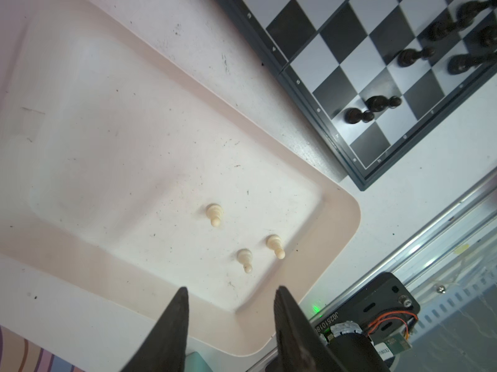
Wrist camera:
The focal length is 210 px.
Counting pixel columns from the left edge, does the board near <329, 45> come after the middle column?
yes

Is the cream-white pawn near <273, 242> inside a full-height crop that spans from the image's right edge to the gripper?
yes

Pushing it away from the image centre, which direction does the board near <329, 45> go: right or left?
right

Which sideways direction, right or left, would not bring the gripper nearer to the cream-white pawn as the camera sees it?
left

